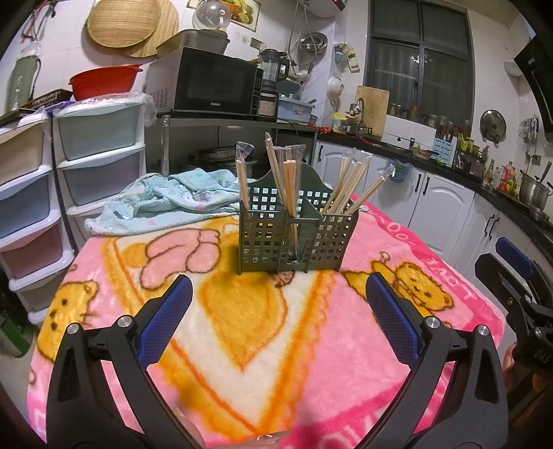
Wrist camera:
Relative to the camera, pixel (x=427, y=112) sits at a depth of 55.9 inches.
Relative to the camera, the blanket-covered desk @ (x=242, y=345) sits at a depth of 8.1 inches.
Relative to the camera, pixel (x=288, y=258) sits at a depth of 13.2 inches.
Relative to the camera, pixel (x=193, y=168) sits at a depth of 38.9 inches.
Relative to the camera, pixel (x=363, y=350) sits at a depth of 8.2 inches.
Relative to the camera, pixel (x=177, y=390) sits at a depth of 5.6 inches.
